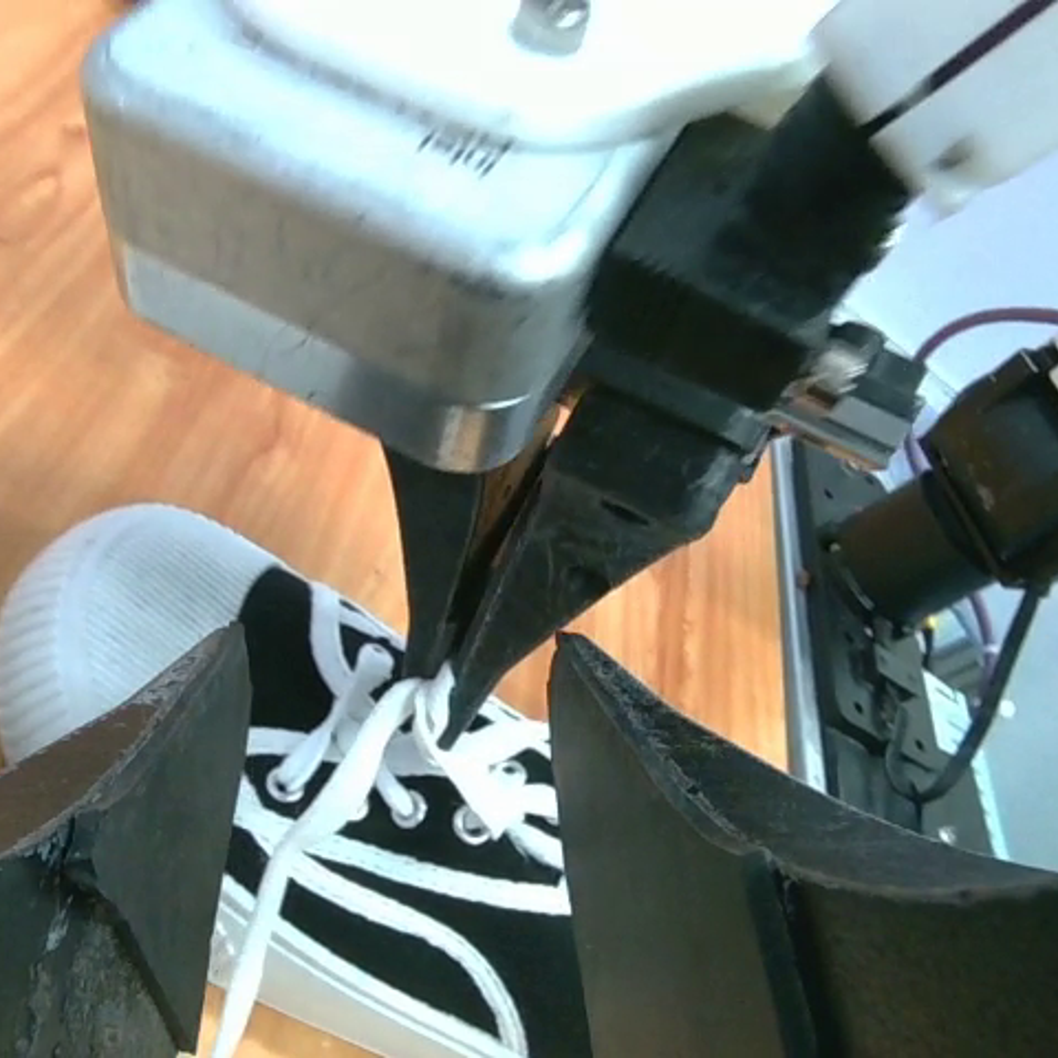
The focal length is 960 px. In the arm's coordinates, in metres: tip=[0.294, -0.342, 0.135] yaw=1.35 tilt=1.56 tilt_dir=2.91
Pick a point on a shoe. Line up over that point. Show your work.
Shoe: pixel (395, 931)
Where the gripper would land: (400, 649)
Offset right in the picture ≈ 0.043 m
Offset up in the picture ≈ -0.016 m
Picture right, in the arm's axes = (cos(yaw), sin(yaw)) = (cos(1.35), sin(1.35)) = (0.219, 0.976)
Picture up, in the arm's axes = (-sin(yaw), cos(yaw)) = (-0.976, 0.219)
Move = offset right * picture right + offset up * picture up = 0.043 * (0.219, 0.976) + (-0.016) * (-0.976, 0.219) = (0.025, 0.038) m
Target = tip + move = (0.294, -0.342) + (0.025, 0.038) = (0.319, -0.304) m
Length of the move = sqrt(0.025^2 + 0.038^2) = 0.045 m
Lined up already (within 0.02 m)? 0.045 >= 0.02, so no
